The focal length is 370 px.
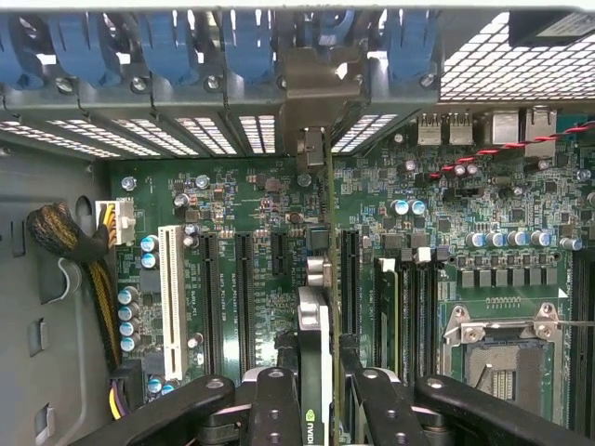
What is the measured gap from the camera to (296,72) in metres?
0.10

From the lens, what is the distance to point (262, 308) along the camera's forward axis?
0.21m

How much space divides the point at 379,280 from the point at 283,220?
0.213 ft

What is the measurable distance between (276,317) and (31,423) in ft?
0.40

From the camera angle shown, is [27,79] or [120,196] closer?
[27,79]

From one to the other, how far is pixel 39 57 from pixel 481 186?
217 mm

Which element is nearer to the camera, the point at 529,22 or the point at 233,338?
the point at 529,22

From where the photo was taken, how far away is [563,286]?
0.733 ft

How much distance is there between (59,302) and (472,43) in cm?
19.8

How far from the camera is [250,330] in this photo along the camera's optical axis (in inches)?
8.48

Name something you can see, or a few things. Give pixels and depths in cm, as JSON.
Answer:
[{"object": "gpu", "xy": [313, 324], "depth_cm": 12.8}, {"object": "motherboard", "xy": [251, 195], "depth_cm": 21.2}, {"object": "processor socket", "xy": [502, 358], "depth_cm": 22.2}, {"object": "blue clips", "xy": [247, 42], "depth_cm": 8.8}]

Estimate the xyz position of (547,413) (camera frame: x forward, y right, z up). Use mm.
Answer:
(226, 157, -116)

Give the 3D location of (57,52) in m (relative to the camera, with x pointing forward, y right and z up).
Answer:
(0.087, -0.057, 0.042)

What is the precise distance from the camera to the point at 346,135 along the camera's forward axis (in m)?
0.15

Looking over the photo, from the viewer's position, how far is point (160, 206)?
0.21 meters

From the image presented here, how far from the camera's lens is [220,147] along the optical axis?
17.5 cm

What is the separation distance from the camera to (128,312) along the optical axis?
0.675 ft
